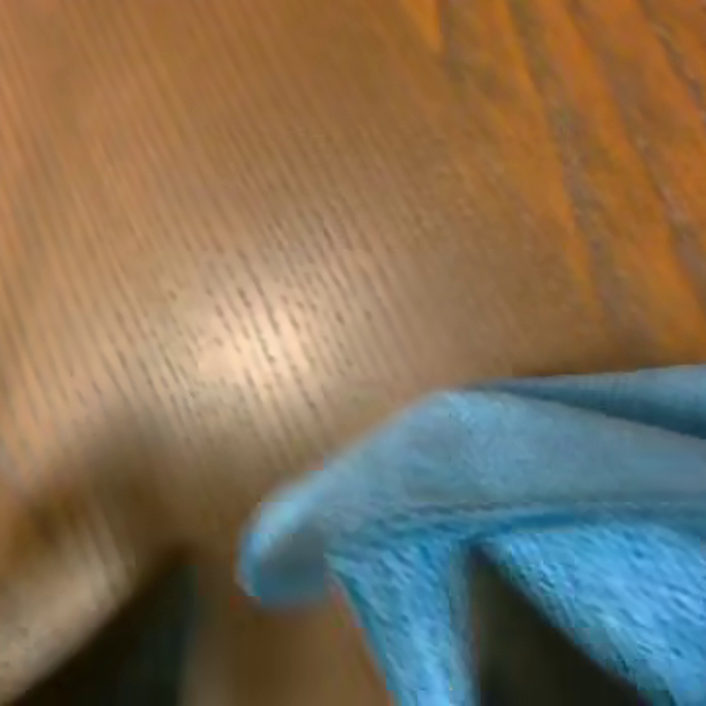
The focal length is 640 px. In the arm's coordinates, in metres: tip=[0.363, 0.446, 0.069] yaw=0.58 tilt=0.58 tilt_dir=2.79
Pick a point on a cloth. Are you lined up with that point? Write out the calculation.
Cloth: at (677, 489)
Spot straight below the gripper: (421, 493)
Error right in the image ≈ 0.058 m
Error up in the image ≈ 0.006 m
Image right, in the arm's axes = (cos(yaw), sin(yaw)) = (cos(0.58), sin(0.58)) = (0.836, 0.548)
Image up, in the arm's axes = (-sin(yaw), cos(yaw)) = (-0.548, 0.836)
Move = error right × image right + error up × image up = 0.058 × (0.836, 0.548) + 0.006 × (-0.548, 0.836) = (0.045, 0.037) m
New position = tip + move = (0.363, 0.446) + (0.045, 0.037) = (0.408, 0.483) m
Length of the move = √(0.045² + 0.037²) = 0.058 m
Lined up (within 0.02 m)? 0.058 ≥ 0.02, so no
